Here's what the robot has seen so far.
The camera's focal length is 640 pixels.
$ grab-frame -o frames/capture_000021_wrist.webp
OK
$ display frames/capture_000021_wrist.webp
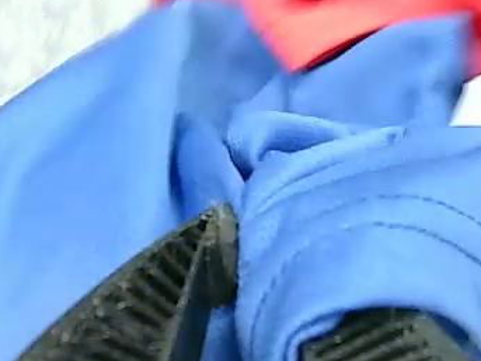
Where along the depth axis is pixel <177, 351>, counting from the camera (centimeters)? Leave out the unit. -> 10.0
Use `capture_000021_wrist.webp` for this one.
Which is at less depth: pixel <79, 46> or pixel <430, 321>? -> pixel <430, 321>
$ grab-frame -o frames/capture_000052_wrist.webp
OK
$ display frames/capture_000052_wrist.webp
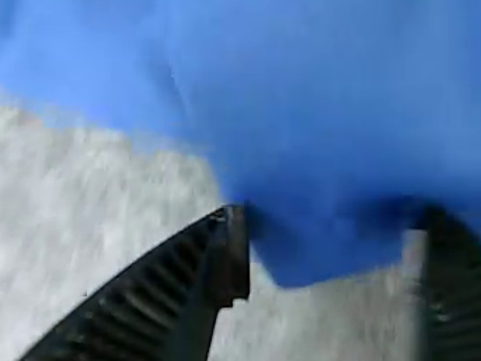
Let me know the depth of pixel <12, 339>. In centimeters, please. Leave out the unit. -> 17.2
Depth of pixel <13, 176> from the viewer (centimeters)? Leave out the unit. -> 16.3
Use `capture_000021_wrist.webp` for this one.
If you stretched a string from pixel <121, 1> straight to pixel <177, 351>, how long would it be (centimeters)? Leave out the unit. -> 24.9
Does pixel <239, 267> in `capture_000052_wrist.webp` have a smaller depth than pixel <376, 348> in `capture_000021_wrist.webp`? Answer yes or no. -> No.
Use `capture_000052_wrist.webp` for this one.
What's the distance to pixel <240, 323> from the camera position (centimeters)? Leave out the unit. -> 17.0
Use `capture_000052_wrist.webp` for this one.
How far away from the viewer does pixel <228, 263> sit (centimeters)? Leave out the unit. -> 12.3
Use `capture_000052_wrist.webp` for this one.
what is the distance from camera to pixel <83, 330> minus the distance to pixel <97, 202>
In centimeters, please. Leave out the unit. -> -6.7
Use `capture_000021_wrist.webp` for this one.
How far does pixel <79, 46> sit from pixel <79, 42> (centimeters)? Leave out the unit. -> 0.2
